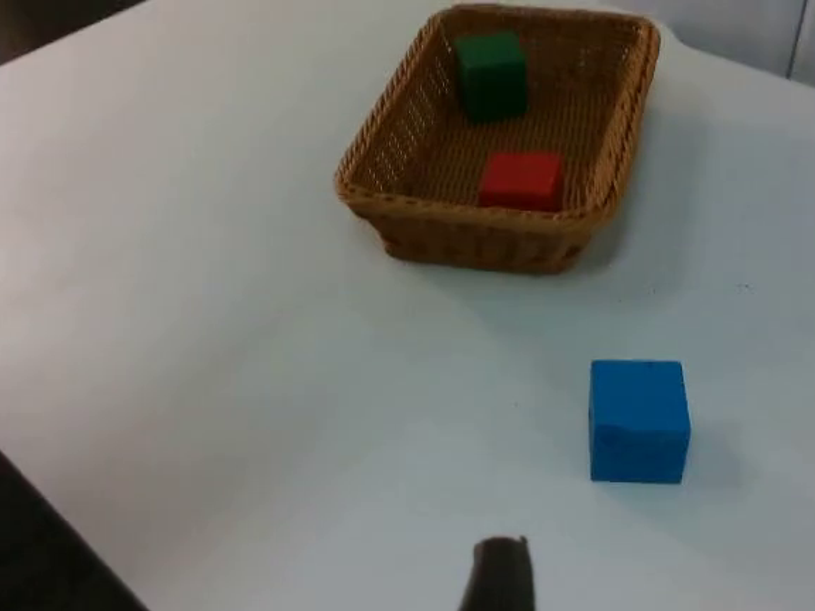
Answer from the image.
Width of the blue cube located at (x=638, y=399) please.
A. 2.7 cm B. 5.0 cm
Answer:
B.
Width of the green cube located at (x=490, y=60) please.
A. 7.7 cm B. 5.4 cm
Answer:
B.
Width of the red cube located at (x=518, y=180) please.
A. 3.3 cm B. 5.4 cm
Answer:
B.
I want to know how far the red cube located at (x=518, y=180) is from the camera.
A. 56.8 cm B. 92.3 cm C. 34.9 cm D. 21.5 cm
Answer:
A.
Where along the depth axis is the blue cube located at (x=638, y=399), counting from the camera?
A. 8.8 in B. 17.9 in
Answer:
B.
